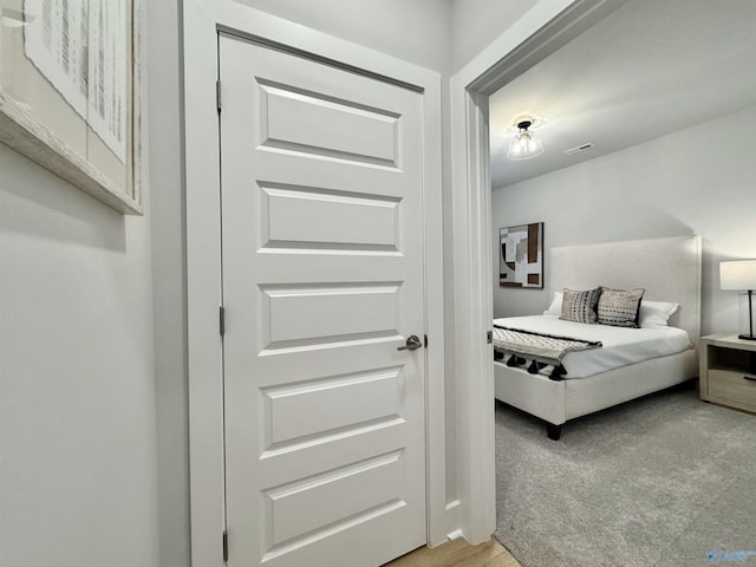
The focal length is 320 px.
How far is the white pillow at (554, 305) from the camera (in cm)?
426.6
